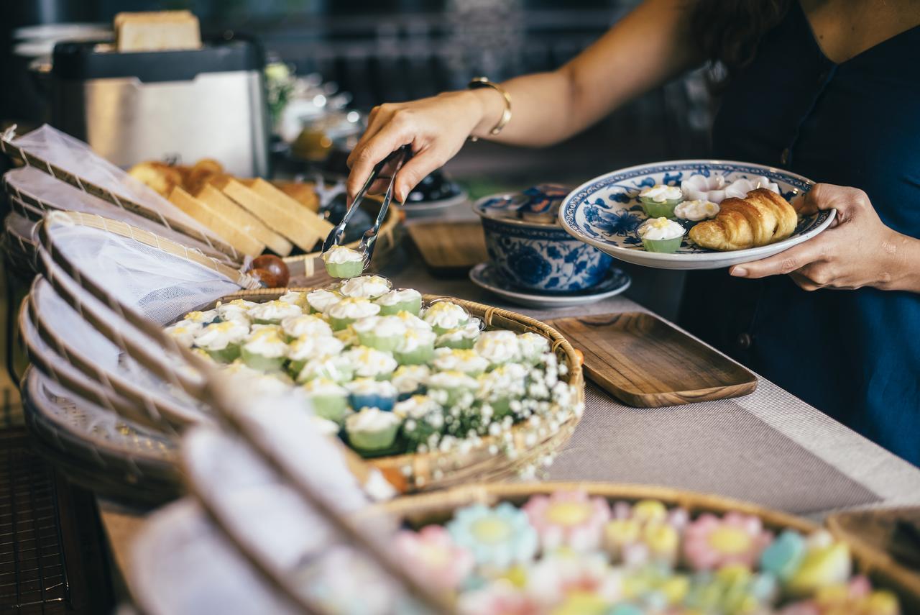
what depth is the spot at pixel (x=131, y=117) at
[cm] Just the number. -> 161.0
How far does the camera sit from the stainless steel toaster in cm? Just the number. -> 162.0
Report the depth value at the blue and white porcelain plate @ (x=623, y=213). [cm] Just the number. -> 129.0
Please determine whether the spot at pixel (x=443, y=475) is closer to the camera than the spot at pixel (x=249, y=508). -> no
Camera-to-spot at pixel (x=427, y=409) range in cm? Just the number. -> 96.2
